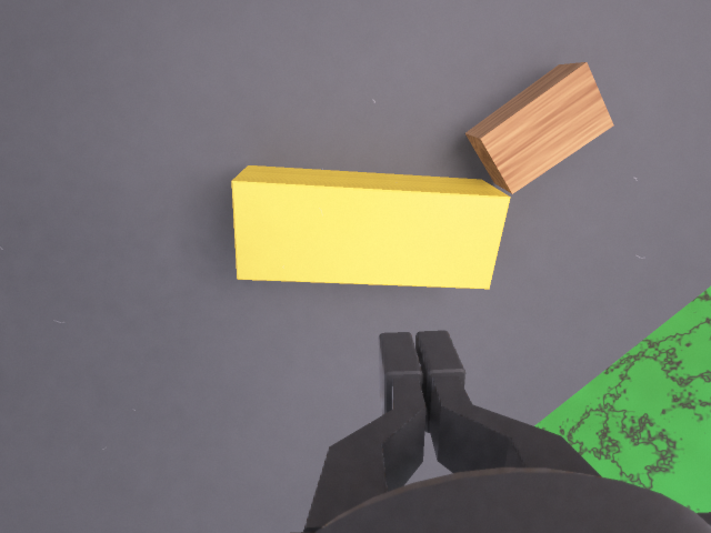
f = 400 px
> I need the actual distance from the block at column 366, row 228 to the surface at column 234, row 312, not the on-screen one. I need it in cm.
12.8 cm
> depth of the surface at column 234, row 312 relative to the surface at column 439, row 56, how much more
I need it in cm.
6.0 cm
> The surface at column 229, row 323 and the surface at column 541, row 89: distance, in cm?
24.8 cm
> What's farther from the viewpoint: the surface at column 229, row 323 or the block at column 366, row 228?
the surface at column 229, row 323
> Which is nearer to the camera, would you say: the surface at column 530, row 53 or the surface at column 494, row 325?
the surface at column 530, row 53
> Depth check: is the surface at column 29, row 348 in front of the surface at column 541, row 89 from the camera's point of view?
no
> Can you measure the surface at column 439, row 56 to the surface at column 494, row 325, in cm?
19.1 cm
